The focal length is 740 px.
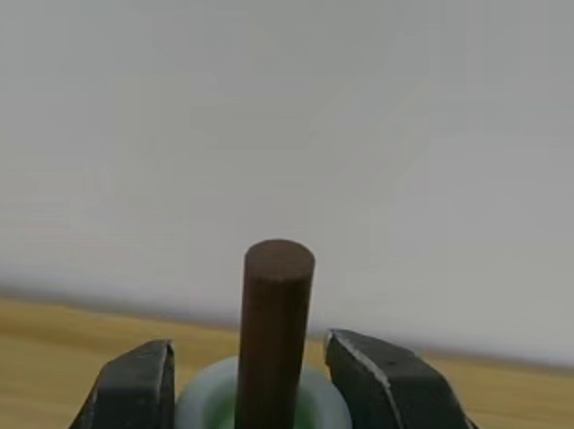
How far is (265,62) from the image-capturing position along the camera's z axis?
21.8 cm

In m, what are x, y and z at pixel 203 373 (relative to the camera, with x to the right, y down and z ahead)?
(-0.010, 0.020, 0.088)

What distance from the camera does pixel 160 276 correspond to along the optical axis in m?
0.251

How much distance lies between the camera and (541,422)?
225 millimetres

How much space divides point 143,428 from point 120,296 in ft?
0.634

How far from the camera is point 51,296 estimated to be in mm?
256

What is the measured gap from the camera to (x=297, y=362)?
0.262ft

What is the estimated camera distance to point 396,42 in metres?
0.214

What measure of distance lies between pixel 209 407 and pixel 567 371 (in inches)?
8.28

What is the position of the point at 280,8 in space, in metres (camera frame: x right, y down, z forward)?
(-0.002, -0.056, 0.208)

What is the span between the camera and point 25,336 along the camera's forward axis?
21.9 cm

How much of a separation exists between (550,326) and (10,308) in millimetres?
179

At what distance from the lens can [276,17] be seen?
0.210 meters

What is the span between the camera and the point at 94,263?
0.251 metres

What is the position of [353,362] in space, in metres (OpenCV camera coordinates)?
(0.008, 0.018, 0.087)
